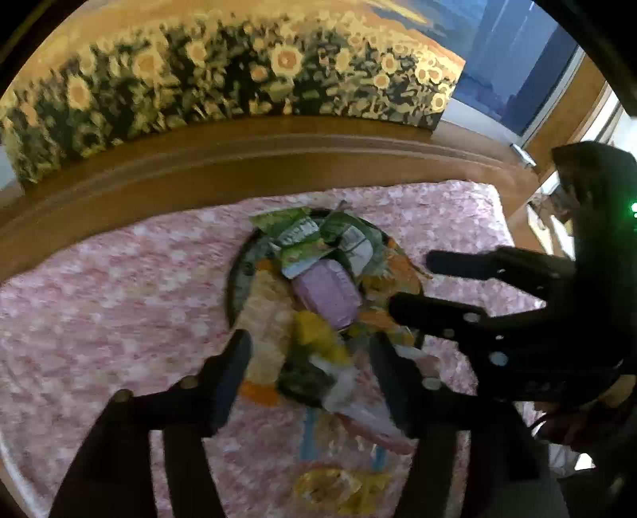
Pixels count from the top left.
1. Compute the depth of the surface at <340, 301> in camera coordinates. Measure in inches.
7.3 inches or so.
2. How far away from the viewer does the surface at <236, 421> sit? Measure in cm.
The camera is 14.5 centimetres from the surface at <236, 421>.
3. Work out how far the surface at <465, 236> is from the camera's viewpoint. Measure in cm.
About 28.7 centimetres from the camera.
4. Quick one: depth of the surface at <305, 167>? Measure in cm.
I'd say 20.4 centimetres.
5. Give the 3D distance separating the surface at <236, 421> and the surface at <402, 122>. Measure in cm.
Roughly 34.4 centimetres.
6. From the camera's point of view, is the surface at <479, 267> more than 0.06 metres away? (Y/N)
Y.
